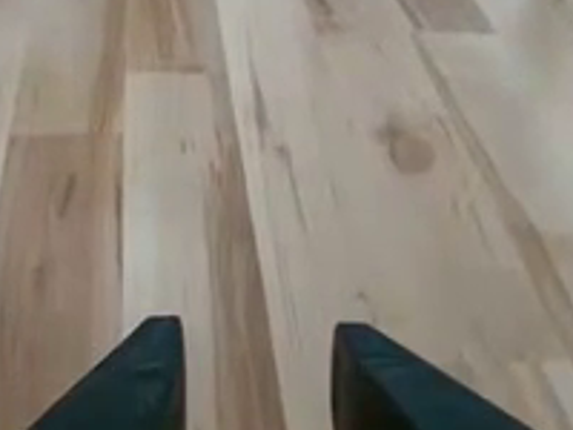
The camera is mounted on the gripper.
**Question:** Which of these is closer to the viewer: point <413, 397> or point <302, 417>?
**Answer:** Point <413, 397>.

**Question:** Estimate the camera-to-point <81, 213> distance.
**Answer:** About 31.8 centimeters.

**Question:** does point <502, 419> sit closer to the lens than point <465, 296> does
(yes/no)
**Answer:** Yes.

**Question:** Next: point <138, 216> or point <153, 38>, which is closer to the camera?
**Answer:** Point <138, 216>.

